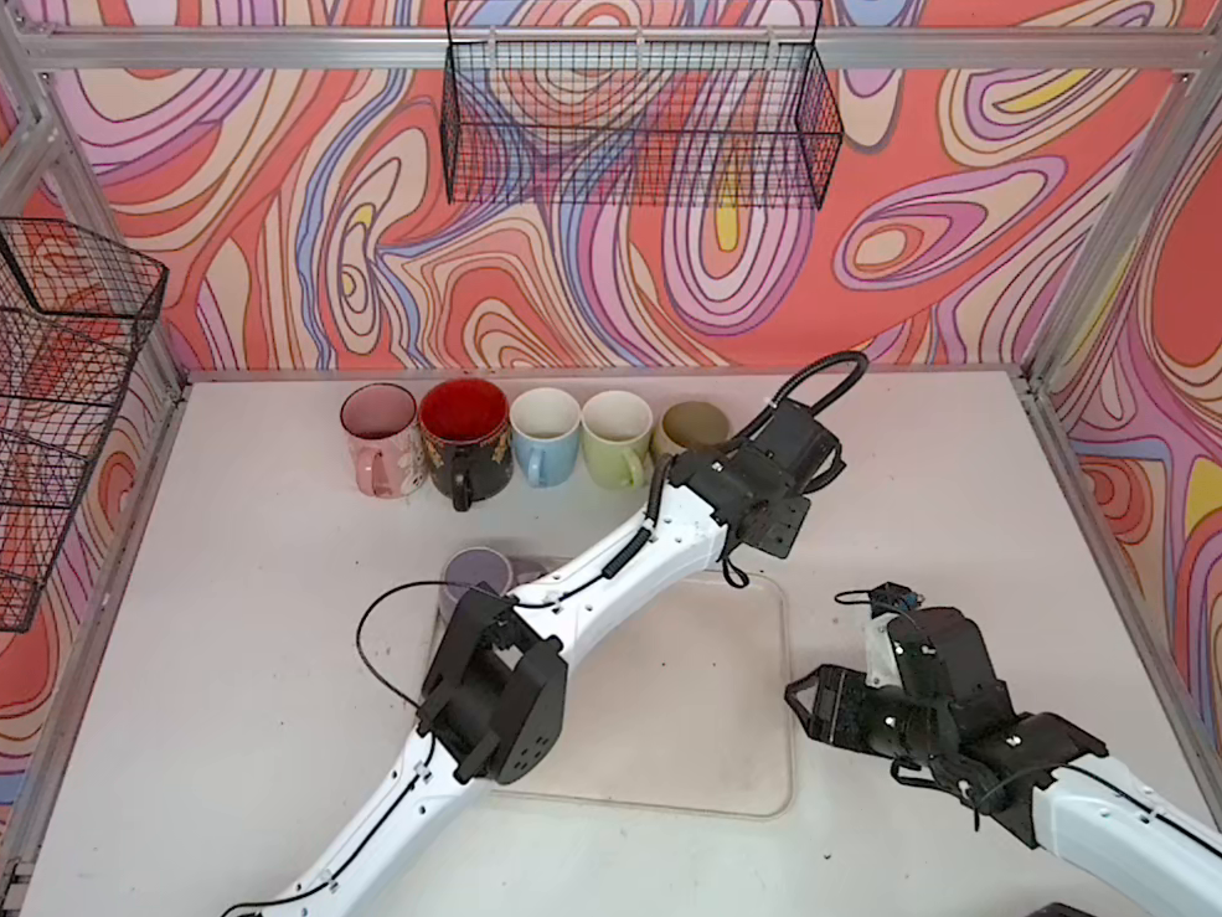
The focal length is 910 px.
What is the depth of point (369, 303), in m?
1.184
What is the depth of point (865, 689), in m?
0.775
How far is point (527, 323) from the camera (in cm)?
121.6
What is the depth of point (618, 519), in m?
1.085
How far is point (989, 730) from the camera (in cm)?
66.4
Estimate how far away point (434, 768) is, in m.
0.649
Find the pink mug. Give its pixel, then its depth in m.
(379, 423), 1.064 m
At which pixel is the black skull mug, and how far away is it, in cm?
(467, 437), 102.0 cm
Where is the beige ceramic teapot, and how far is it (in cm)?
(675, 424), 109.2 cm
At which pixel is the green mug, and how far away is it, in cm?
(617, 439), 102.8 cm
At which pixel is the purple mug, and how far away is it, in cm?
(475, 566), 94.0 cm
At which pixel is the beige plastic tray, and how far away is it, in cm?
(684, 705), 91.7 cm
